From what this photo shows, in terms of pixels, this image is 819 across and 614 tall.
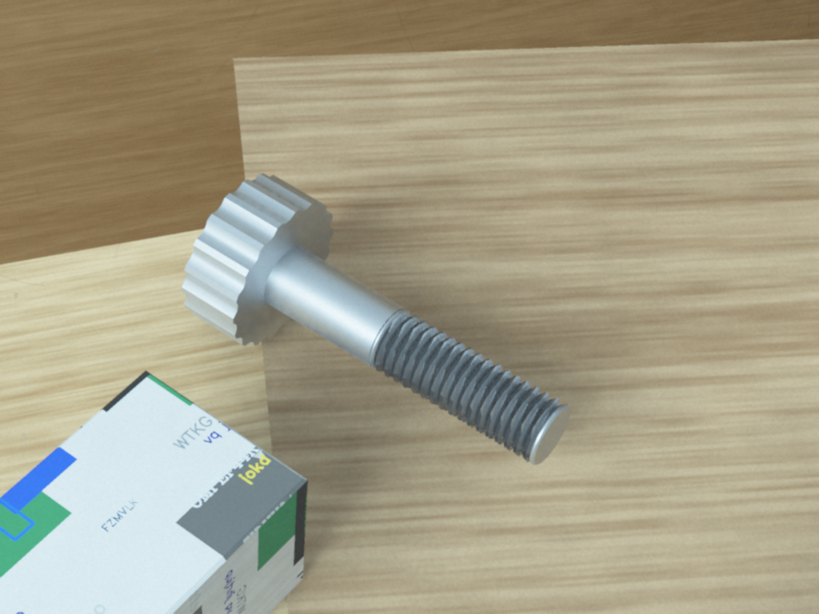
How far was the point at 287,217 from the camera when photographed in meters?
0.45

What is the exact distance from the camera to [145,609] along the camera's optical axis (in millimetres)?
380

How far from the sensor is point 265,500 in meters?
0.40

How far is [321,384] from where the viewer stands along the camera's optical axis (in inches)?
18.44

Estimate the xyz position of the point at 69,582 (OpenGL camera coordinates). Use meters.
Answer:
(-0.066, -0.054, -0.383)

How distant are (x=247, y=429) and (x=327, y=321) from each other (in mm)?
32

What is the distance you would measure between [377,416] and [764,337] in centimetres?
10.0

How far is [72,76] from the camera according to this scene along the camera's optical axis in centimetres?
91.2

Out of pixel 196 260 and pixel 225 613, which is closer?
pixel 225 613

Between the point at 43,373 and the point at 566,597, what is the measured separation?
13.4 centimetres

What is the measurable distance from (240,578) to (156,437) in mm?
34

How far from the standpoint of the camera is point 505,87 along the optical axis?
0.54m

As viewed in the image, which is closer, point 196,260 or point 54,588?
point 54,588

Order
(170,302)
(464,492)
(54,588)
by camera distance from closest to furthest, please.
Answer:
(54,588), (464,492), (170,302)

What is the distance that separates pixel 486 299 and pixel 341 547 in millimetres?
83

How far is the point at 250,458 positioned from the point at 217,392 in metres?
0.06

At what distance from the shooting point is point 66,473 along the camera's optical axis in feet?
1.31

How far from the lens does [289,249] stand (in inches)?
18.10

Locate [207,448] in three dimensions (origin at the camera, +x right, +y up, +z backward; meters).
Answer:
(-0.042, -0.029, -0.406)

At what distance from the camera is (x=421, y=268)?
49.5cm

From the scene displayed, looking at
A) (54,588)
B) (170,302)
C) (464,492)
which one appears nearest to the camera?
(54,588)

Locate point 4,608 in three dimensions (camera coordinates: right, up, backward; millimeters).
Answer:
(-78, -58, -378)

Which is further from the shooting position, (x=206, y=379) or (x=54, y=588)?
(x=206, y=379)
